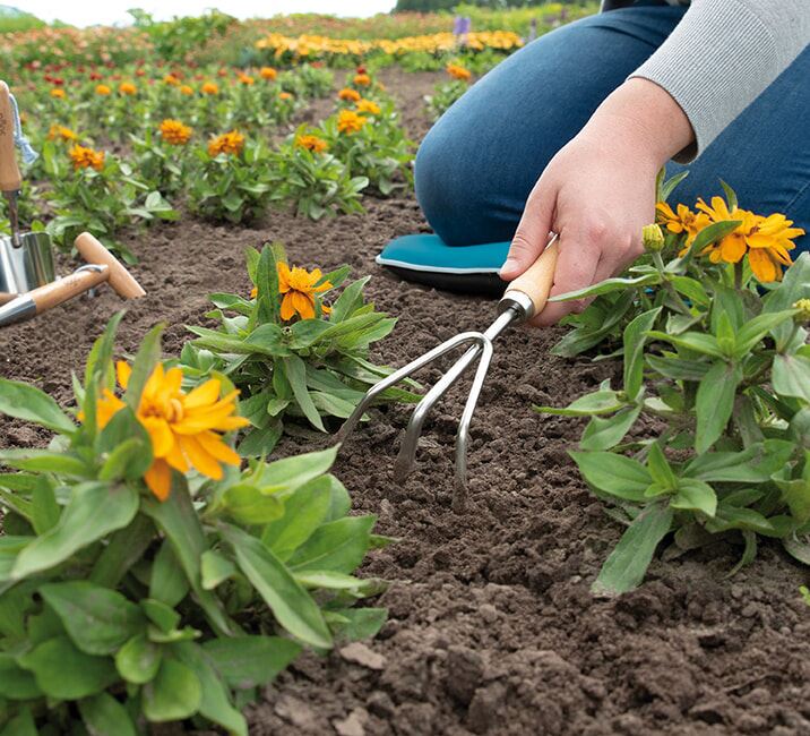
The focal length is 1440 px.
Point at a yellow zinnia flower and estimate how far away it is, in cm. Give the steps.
Position in the image: (179, 425)
Edges: (118, 381), (238, 464)
Apparent size = √((238 - 118)² + (464 - 381)²) = 146 px
Real size ≈ 6.2 cm
Distance = focal length × real size / apparent size = 1440 × 6.2 / 146 = 61.2 cm
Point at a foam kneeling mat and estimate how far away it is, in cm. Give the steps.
Position in the image: (446, 264)
Edges: (377, 256), (498, 271)
Apparent size = √((498 - 377)² + (271 - 256)²) = 122 px
Real size ≈ 9.5 cm
Distance = focal length × real size / apparent size = 1440 × 9.5 / 122 = 112.1 cm
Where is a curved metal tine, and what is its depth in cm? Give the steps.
Position in the image: (466, 426)
Edges: (455, 507), (487, 340)
Apparent size = √((487 - 455)² + (507 - 340)²) = 170 px
Real size ≈ 9.4 cm
Distance = focal length × real size / apparent size = 1440 × 9.4 / 170 = 79.6 cm
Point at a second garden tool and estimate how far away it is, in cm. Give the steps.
Position in the image: (483, 349)
Edges: (395, 476), (556, 236)
Apparent size = √((556 - 395)² + (476 - 236)²) = 289 px
Real size ≈ 16.4 cm
Distance = focal length × real size / apparent size = 1440 × 16.4 / 289 = 81.7 cm
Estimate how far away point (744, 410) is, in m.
0.739
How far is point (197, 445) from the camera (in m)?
0.615
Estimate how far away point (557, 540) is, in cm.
77.7
